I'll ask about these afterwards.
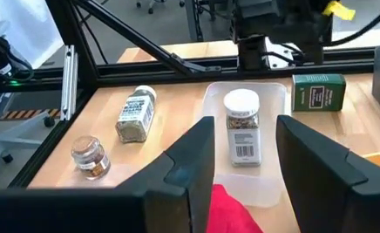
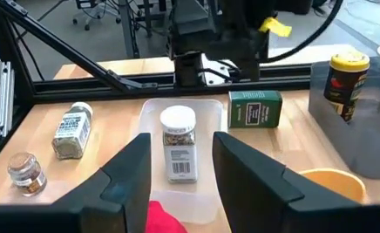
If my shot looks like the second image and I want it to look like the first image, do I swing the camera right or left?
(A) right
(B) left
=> B
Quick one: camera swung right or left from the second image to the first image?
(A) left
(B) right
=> A
